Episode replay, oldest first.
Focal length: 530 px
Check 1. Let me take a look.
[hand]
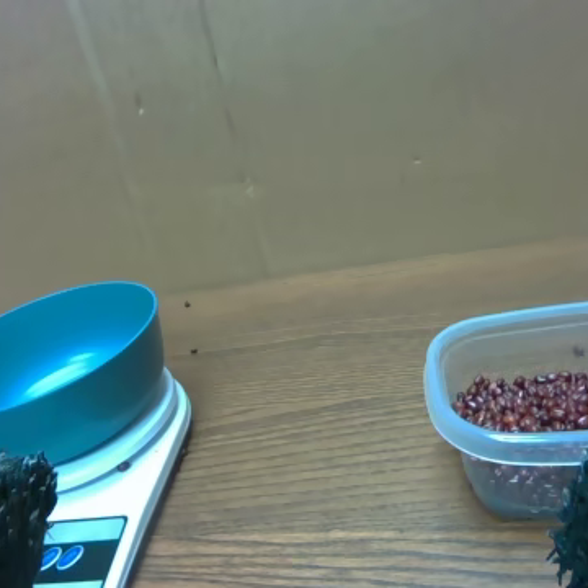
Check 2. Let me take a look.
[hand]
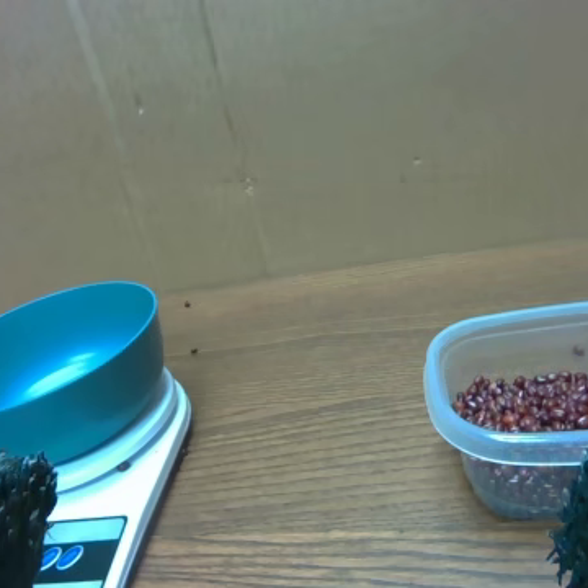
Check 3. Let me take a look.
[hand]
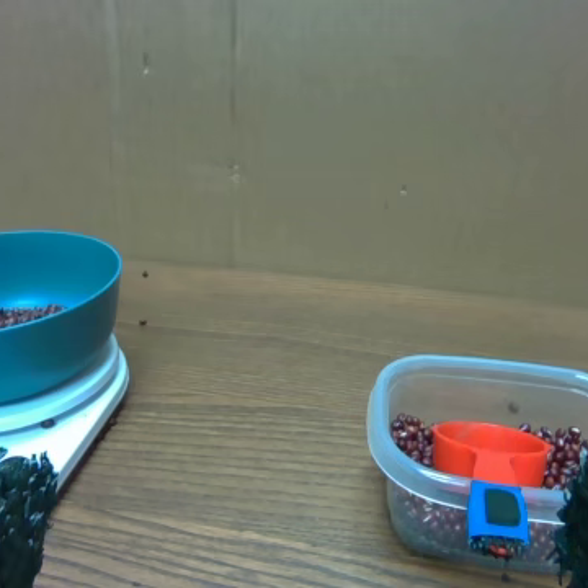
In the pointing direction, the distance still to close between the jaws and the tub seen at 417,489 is 12 centimeters.
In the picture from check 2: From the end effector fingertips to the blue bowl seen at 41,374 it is 41 centimeters.
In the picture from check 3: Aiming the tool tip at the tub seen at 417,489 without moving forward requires 5 centimeters to the right and 12 centimeters down.
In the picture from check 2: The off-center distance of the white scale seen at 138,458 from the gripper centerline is 12 centimeters to the left.
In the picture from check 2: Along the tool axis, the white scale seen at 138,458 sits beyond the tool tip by 21 centimeters.
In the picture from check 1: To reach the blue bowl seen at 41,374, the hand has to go left.
